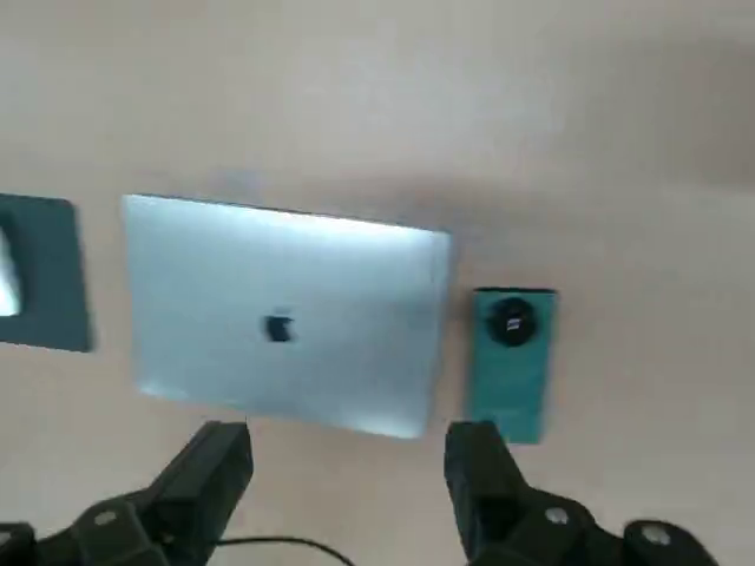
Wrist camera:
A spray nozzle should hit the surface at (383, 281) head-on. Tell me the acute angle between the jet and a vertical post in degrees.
0°.

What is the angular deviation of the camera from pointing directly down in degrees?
18°.

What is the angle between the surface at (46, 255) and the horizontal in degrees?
0°.

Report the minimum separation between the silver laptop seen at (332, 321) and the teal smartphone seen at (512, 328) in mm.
24 millimeters.

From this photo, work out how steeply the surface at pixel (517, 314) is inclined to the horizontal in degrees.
13°.

